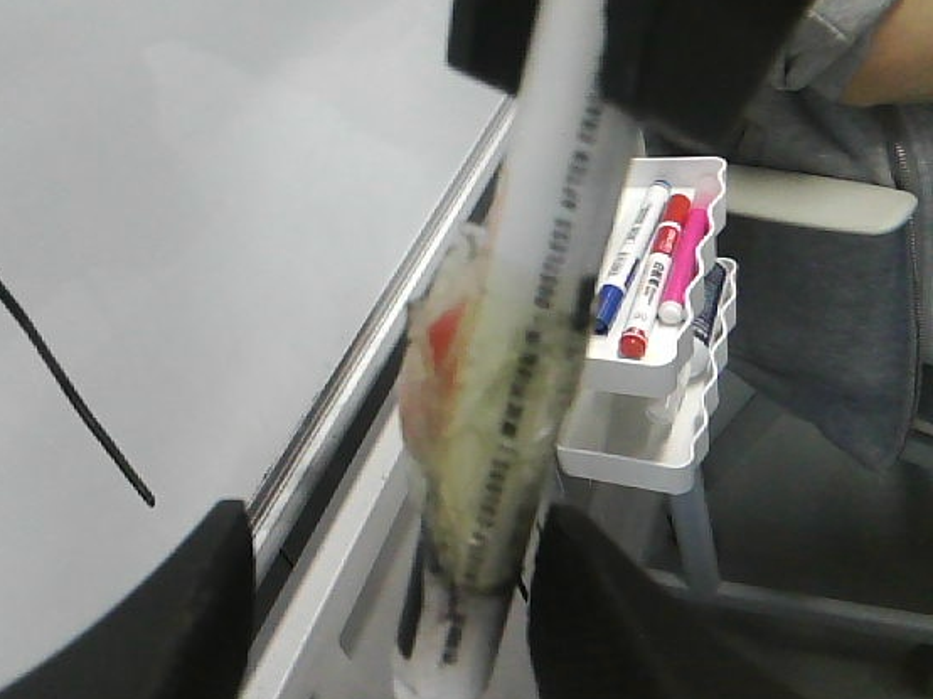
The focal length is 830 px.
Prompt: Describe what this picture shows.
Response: A blurry white stick-like object with printed lettering and a clear, colourful wrapper-like part is close to the camera, with a whiteboard-like surface on the left, white trays of markers behind it, and a person in grey clothing on the right.

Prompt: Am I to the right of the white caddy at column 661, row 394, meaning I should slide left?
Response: no

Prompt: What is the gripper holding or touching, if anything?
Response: It seems to be at a long white object with printed lettering, which lies between its dark jaws, though contact is hard to confirm.

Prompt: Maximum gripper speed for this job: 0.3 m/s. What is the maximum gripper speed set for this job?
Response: 0.3 m/s

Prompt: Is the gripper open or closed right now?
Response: The gripper's jaws are apart, so it is open at least partway.

